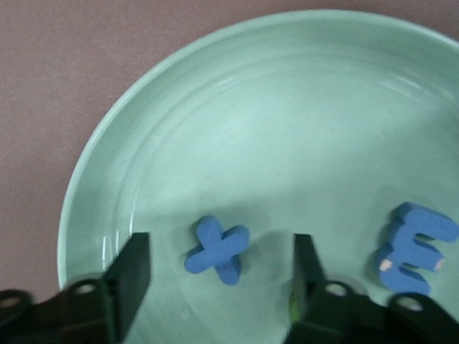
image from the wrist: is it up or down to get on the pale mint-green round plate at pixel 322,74 up
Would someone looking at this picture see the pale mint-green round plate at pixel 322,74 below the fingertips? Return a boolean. false
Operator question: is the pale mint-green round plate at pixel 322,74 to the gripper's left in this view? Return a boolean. false
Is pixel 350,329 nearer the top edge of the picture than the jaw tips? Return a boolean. false
